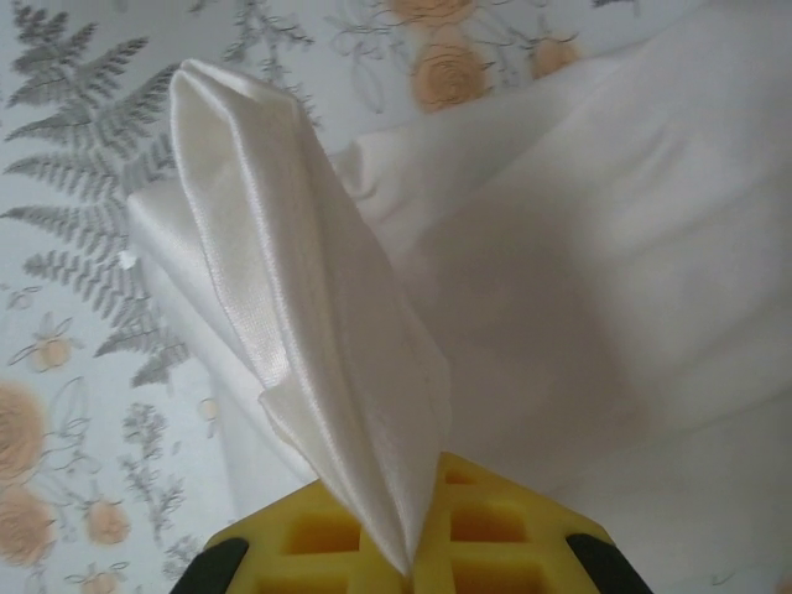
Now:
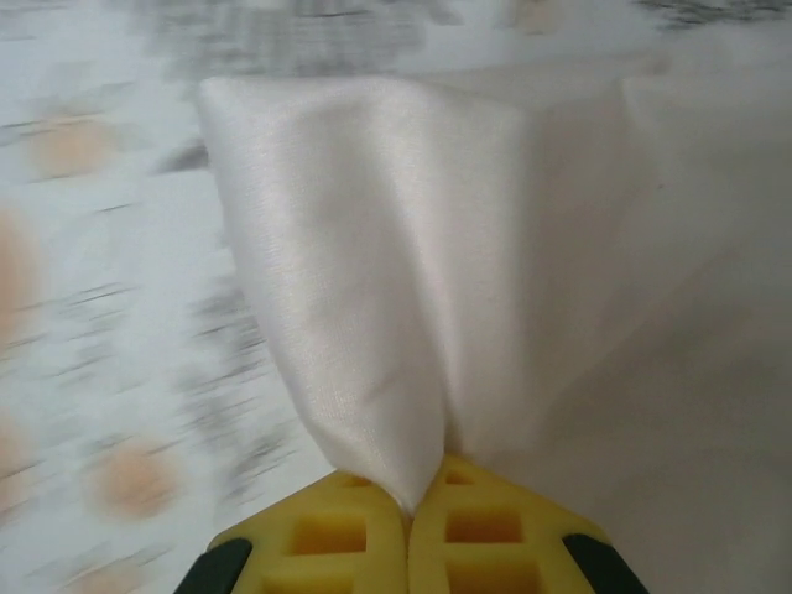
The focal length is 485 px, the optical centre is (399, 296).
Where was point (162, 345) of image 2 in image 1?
[109, 446]
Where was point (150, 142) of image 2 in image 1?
[88, 343]
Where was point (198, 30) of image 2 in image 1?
[102, 284]
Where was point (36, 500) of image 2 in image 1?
[58, 539]
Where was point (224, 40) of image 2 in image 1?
[115, 286]
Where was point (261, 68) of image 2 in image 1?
[134, 296]
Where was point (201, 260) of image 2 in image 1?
[121, 398]
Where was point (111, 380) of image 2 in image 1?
[87, 468]
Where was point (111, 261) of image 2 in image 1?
[79, 405]
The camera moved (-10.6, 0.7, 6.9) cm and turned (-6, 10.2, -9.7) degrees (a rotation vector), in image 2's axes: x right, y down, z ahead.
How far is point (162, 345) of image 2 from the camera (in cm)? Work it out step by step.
In image 1: (109, 446)
Lens distortion: small
With the camera's turn undone = (109, 446) rotated by (6, -10.2, 9.7) degrees = (-35, 345)
Parallax in x = -35 - 162 = -197 px
Pixels from centre = -35 - 399 = -434 px
Depth = (focal length × move right - pixels from centre × move ahead) / parallax = (485 × (-10.6) - (-434) × 6.9) / (-197) = (-5141 - (-2994.6)) / (-197) = -2146.4 / (-197) = 10.9 cm
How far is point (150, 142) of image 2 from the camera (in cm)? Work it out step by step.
In image 1: (88, 343)
Lens distortion: small
With the camera's turn undone = (88, 343) rotated by (6, -10.2, 9.7) degrees = (-51, 226)
Parallax in x = -51 - 150 = -201 px
Pixels from centre = -51 - 399 = -450 px
Depth = (focal length × move right - pixels from centre × move ahead) / parallax = (485 × (-10.6) - (-450) × 6.9) / (-201) = (-5141 - (-3105)) / (-201) = -2036 / (-201) = 10.1 cm
